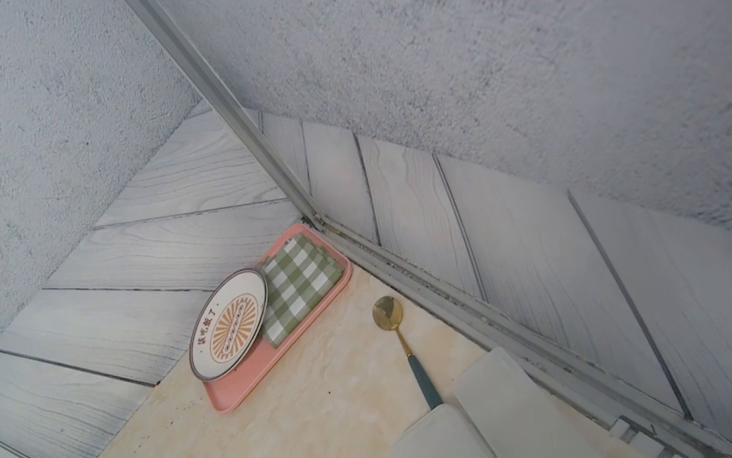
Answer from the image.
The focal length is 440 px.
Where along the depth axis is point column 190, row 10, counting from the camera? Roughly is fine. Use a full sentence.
The distance between the lens and point column 190, row 10 is 63 cm.
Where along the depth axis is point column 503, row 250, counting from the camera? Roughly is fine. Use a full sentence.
The distance between the lens and point column 503, row 250 is 45 cm.
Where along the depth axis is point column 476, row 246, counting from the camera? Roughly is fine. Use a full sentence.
The distance between the lens and point column 476, row 246 is 49 cm.
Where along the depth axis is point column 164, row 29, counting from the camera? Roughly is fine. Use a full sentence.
The distance between the lens and point column 164, row 29 is 64 cm.
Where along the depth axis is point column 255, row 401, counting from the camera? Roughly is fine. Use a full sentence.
The distance between the lens and point column 255, row 401 is 60 cm.
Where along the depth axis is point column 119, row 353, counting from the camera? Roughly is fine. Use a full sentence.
The distance between the lens and point column 119, row 353 is 74 cm.
